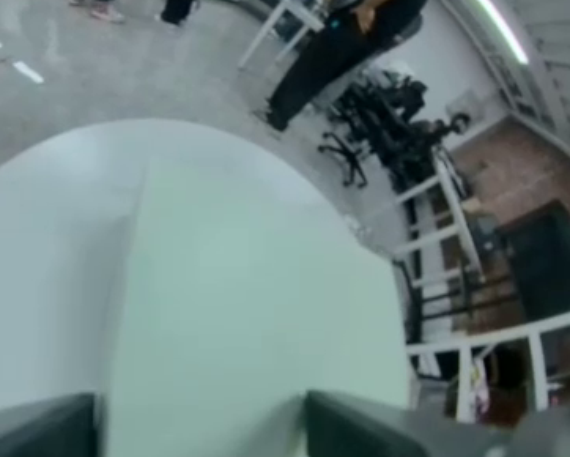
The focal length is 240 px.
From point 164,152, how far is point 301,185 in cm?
17.5

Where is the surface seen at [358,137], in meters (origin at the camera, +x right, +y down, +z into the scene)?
(0.905, -1.088, 3.001)

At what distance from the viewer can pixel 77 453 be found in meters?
0.034

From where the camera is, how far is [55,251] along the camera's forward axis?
0.105m

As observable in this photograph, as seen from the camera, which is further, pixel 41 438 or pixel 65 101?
pixel 65 101

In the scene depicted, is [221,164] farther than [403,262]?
No

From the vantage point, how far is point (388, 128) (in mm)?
2005

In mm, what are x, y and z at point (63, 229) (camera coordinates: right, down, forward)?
(-143, -7, 114)

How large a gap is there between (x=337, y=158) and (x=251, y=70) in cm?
118.2

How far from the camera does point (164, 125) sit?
0.210 meters

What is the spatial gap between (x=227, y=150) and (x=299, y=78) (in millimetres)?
1521

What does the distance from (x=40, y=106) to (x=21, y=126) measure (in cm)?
15.8

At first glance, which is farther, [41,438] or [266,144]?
[266,144]

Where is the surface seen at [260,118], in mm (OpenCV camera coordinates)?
(-140, -782, 1699)

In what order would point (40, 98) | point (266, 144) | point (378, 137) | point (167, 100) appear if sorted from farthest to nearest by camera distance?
point (378, 137)
point (266, 144)
point (167, 100)
point (40, 98)

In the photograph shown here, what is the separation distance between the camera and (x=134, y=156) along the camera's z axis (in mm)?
173

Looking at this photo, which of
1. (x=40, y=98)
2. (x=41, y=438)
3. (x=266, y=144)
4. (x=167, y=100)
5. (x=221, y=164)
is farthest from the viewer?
(x=266, y=144)

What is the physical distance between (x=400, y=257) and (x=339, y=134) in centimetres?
149.7

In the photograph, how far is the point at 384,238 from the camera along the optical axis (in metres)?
2.466

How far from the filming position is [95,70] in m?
0.978

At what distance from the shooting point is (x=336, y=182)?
2156 mm

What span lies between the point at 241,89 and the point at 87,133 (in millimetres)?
2009

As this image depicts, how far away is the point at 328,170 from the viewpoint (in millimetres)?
2154
